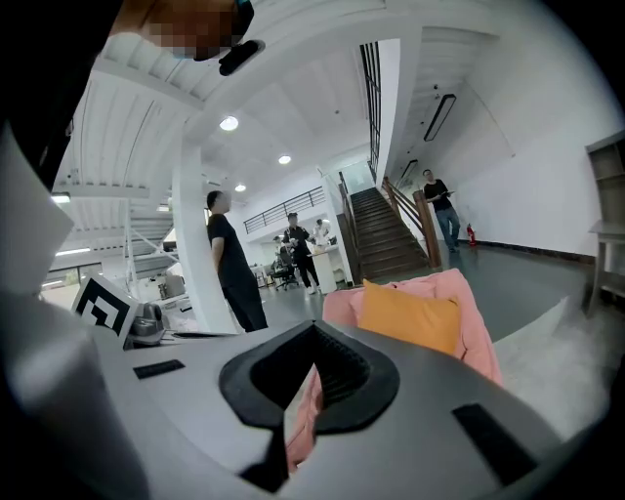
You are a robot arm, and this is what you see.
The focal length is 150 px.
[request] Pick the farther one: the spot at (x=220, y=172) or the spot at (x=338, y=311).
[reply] spot at (x=220, y=172)
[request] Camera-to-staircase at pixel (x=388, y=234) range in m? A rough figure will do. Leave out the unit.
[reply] 3.2
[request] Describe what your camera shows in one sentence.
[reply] A fisheye view over a grey gripper shows a bright, white-walled indoor space with several people standing around, a staircase leading up, and a pink chair with an orange cushion nearby.
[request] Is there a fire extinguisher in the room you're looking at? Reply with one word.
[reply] Yes
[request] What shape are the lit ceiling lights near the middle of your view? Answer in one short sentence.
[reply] They are round.
